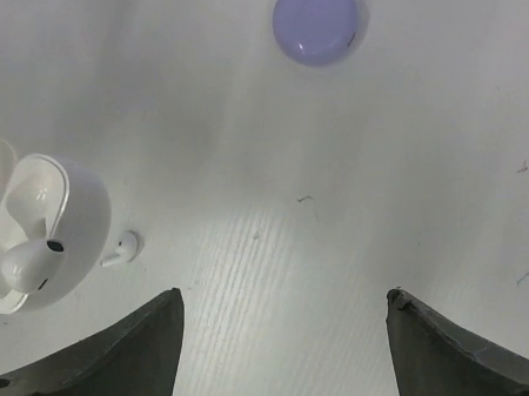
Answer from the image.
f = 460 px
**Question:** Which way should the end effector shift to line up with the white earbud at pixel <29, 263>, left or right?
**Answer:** Left

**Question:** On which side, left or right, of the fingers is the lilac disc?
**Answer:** Right

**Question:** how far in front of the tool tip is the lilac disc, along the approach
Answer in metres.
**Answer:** 0.177 m

